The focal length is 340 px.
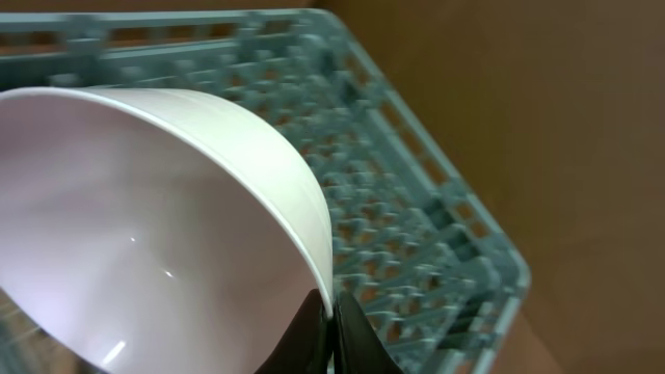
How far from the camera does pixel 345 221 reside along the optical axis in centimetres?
42.7

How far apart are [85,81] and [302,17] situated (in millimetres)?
294

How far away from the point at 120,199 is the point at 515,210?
521 mm

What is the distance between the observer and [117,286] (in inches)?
5.44

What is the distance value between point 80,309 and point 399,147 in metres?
0.42

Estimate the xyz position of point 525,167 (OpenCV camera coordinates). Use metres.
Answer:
(0.279, -0.025, 0.477)

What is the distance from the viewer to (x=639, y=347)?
1.474 feet

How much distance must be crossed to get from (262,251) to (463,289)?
363mm

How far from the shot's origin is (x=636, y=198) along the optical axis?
15.94 inches

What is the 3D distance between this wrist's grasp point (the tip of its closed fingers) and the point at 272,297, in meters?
0.05

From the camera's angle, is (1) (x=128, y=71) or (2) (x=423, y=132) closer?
(1) (x=128, y=71)

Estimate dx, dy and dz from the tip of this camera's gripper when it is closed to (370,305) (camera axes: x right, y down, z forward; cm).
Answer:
(4.8, 10.5, 29.5)

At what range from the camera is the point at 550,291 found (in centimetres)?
50.6

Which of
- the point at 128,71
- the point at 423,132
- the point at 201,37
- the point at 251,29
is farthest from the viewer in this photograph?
the point at 423,132

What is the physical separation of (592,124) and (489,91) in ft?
0.43

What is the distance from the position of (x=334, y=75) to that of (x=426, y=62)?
146 millimetres

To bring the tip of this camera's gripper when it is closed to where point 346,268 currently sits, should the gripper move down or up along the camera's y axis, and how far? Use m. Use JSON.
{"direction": "down", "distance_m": 0.063}

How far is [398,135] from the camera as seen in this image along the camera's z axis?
1.574ft

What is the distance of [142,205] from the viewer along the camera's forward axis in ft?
0.44

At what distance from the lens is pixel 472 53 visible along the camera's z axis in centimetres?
47.6

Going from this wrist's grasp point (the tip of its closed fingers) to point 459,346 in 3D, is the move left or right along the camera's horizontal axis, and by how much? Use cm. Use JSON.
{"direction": "right", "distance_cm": 14.3}

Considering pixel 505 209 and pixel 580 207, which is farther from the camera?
pixel 505 209

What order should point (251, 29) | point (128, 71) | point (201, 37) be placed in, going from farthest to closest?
point (251, 29), point (201, 37), point (128, 71)

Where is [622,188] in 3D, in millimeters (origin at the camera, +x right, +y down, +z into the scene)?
(361, 4, 411)

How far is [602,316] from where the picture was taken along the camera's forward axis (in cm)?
46.7

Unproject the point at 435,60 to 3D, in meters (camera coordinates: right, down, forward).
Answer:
(0.162, -0.191, 0.513)

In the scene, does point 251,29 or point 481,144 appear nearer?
point 251,29
